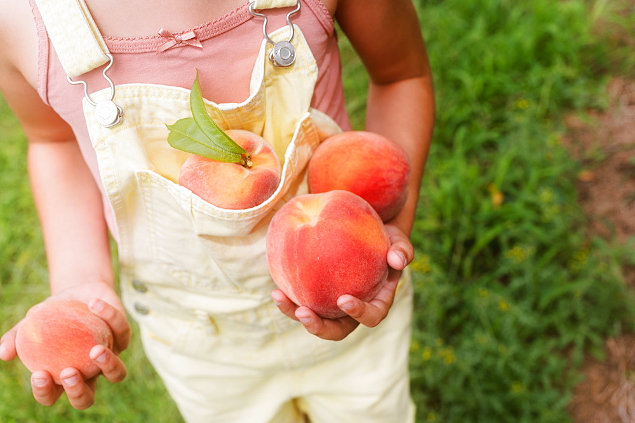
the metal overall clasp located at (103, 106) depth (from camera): 50.2cm.
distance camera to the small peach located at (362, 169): 54.9cm.
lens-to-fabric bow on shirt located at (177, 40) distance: 50.4cm.
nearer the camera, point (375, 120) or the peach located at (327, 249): The peach located at (327, 249).
